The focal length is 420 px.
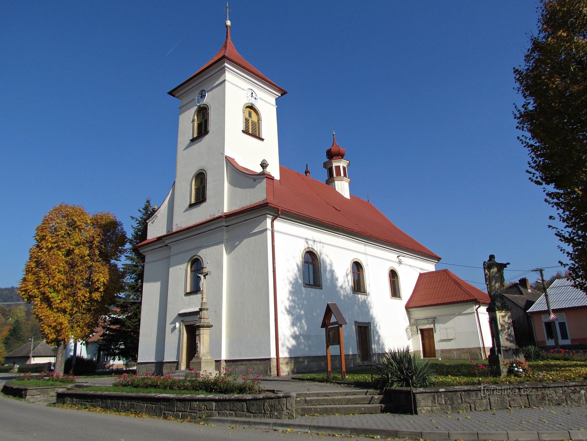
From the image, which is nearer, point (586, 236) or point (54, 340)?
point (586, 236)

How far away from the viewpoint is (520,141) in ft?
42.3

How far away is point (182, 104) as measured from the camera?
22547mm

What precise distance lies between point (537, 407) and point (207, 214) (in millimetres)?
14231

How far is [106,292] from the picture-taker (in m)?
22.7

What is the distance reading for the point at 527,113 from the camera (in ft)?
40.9

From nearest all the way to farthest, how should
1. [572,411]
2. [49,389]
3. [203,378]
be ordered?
1. [572,411]
2. [203,378]
3. [49,389]

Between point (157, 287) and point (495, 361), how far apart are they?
15.5m

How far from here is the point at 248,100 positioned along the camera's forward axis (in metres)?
21.2

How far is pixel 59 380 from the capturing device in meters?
16.1

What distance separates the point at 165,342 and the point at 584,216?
647 inches

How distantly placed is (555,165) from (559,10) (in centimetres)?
426

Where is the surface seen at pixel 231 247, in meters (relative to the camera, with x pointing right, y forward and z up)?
(-2.61, 17.83, -1.13)

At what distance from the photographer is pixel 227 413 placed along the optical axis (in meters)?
8.62

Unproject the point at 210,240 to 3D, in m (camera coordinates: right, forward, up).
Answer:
(-3.63, 18.47, -0.86)

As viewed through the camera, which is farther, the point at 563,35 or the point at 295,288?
the point at 295,288

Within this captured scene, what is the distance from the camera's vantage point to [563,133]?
11.6 m

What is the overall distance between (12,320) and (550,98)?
87.8 meters

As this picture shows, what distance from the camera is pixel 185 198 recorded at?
803 inches

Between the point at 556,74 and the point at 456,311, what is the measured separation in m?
14.1

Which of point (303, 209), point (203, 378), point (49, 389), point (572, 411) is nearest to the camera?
point (572, 411)

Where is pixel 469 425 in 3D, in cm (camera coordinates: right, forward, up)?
(304, 734, -353)

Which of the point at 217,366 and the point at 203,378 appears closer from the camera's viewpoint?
the point at 203,378
